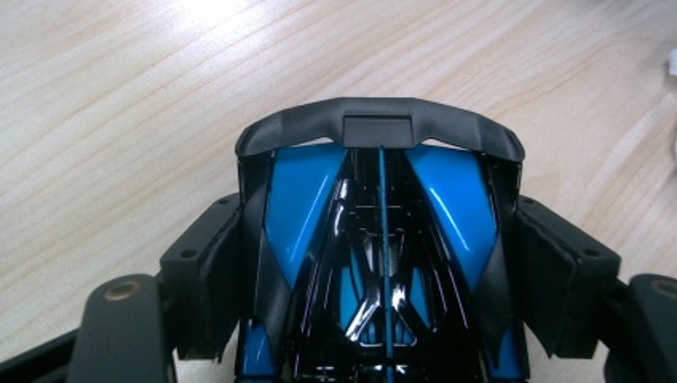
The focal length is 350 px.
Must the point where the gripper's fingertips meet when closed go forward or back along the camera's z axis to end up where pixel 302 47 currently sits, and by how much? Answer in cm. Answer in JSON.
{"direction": "forward", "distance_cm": 2.7}

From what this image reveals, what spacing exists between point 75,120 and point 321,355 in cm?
12.3

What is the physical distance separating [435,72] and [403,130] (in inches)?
2.81

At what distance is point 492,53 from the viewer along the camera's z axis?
14.0 cm

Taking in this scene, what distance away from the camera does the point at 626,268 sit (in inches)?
4.17

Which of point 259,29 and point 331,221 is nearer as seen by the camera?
point 331,221

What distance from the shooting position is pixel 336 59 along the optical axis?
13.8cm

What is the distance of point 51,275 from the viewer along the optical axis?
4.10 inches

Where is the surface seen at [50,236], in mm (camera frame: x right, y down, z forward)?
(-91, 14, 109)

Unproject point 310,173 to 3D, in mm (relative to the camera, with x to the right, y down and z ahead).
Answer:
(-6, -4, 77)

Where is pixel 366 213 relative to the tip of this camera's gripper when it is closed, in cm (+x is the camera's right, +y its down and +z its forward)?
(-0.4, -0.3, -3.8)

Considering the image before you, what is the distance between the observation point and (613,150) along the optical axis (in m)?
0.12

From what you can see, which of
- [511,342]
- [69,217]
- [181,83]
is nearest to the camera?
[511,342]

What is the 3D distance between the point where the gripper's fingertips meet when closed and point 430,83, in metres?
0.06

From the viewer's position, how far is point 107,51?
13.8 centimetres

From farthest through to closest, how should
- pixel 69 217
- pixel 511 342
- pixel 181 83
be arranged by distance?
pixel 181 83
pixel 69 217
pixel 511 342

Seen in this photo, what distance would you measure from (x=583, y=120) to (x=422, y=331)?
0.357 ft

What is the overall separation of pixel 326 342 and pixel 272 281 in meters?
0.02

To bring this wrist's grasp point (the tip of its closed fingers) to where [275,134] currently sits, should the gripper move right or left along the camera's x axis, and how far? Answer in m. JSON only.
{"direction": "left", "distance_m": 0.024}

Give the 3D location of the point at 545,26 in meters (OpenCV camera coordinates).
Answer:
(0.088, -0.070, 0.146)

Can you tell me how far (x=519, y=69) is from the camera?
0.448 feet

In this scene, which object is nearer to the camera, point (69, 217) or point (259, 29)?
point (69, 217)

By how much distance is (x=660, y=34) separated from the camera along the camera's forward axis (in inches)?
5.68

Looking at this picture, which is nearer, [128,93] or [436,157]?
[436,157]

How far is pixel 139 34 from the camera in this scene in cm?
14.2

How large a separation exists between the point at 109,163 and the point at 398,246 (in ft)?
0.34
